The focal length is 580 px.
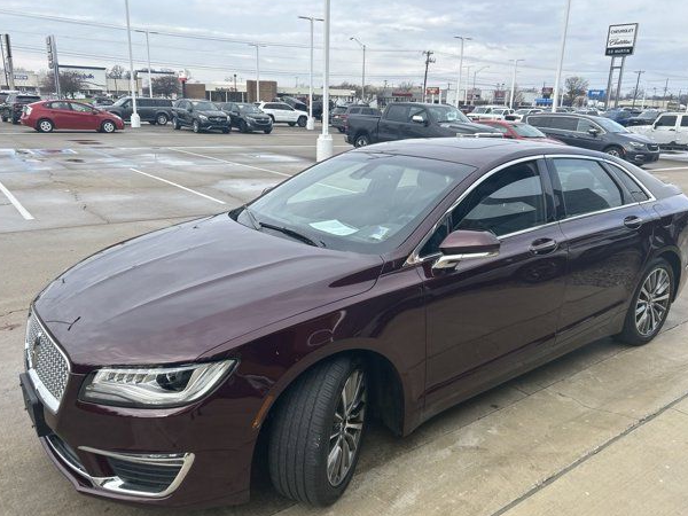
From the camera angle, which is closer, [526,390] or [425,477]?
[425,477]

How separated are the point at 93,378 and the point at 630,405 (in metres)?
3.17

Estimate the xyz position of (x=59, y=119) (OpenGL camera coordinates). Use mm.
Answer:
(-12737, 6178, -26217)

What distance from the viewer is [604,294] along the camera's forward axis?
398 cm

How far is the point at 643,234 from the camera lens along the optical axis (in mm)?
4209

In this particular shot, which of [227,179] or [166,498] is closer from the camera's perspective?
[166,498]

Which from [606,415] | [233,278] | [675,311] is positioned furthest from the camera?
[675,311]

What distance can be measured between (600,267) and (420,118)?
42.4 ft

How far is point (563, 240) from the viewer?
11.8 feet

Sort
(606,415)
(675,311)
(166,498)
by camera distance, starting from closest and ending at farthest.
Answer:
1. (166,498)
2. (606,415)
3. (675,311)

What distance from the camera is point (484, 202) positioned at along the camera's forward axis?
3.30 metres

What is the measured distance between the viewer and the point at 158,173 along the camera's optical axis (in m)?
14.2

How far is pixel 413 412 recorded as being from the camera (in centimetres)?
291

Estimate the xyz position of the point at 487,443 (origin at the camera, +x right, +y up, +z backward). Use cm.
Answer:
(80, -103, -322)

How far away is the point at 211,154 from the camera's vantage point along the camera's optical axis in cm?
1946

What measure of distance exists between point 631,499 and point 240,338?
2.04 meters

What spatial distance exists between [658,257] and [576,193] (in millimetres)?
1089

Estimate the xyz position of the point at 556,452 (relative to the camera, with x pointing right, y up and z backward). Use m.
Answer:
(1.16, -1.06, -3.15)

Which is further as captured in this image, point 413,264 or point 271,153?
point 271,153

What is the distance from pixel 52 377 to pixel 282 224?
1502 mm

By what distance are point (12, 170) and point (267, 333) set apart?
14.1m

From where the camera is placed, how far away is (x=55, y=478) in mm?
2836

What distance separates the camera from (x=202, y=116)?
1154 inches
